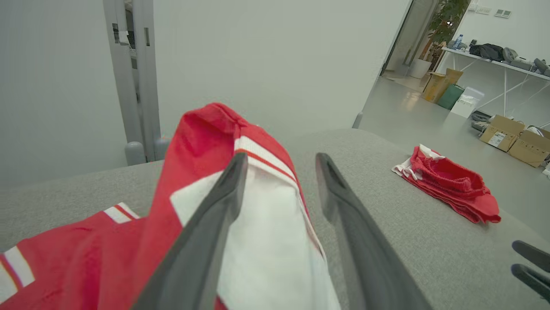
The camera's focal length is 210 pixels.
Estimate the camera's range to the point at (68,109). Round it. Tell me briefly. I'd estimate 40 centimetres.
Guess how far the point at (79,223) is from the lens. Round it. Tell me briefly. It's roughly 18 centimetres from the lens.
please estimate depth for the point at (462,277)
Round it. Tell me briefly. Close to 23 centimetres.
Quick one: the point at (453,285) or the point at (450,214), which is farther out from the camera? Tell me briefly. The more distant is the point at (450,214).
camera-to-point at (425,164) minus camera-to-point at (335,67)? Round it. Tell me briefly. Around -36 centimetres, I think.
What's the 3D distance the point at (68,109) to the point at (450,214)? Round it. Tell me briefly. The distance is about 74 centimetres.
